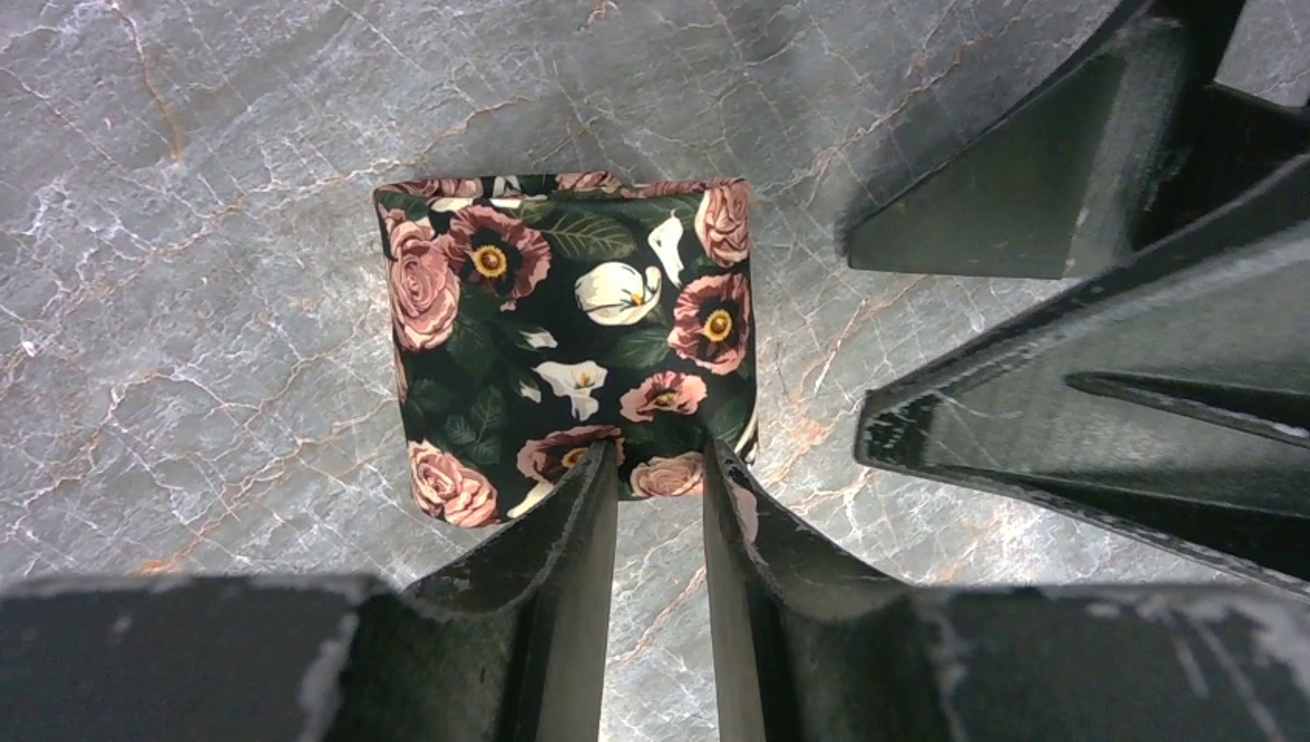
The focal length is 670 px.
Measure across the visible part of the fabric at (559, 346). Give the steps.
True span ≈ 7.5 cm
Edge pixels: (394, 356), (754, 336)
Apparent span = √((754 − 394)² + (356 − 336)²) = 361 px
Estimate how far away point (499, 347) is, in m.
0.131
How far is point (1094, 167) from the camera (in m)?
0.166
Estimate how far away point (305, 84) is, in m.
0.158
